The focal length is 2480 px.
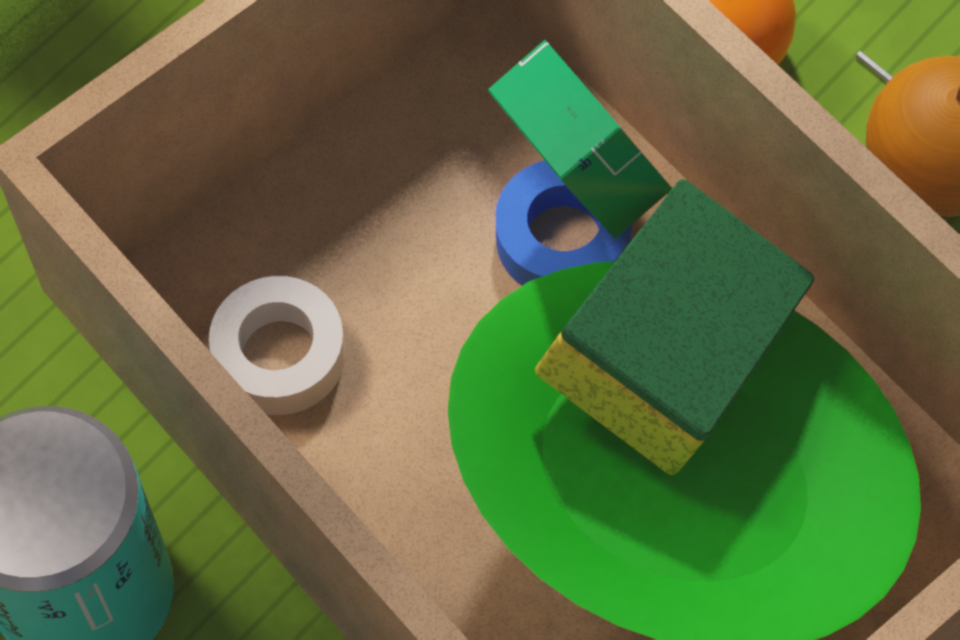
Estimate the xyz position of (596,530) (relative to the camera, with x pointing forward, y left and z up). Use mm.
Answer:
(935, -44, -79)

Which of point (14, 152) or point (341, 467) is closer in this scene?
point (14, 152)

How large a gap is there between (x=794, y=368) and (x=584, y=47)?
184 mm

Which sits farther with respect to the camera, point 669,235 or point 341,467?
point 341,467

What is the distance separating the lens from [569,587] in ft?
2.94

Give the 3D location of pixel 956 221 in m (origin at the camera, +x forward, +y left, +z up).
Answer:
(1.084, -0.208, 0.043)

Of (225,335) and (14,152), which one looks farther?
(225,335)

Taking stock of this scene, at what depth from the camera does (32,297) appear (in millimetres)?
1077

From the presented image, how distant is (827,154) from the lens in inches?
37.89

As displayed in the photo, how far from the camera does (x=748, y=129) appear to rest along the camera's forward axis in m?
1.01

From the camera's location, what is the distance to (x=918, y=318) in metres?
0.99

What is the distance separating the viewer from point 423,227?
1084 mm

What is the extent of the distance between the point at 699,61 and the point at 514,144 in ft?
0.41

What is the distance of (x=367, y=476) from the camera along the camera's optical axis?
3.392 ft

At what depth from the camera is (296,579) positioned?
1015 mm

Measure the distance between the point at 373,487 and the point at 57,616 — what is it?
0.516ft

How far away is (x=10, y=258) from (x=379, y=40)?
0.618ft

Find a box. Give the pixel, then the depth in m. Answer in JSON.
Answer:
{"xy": [579, 140], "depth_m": 0.967}
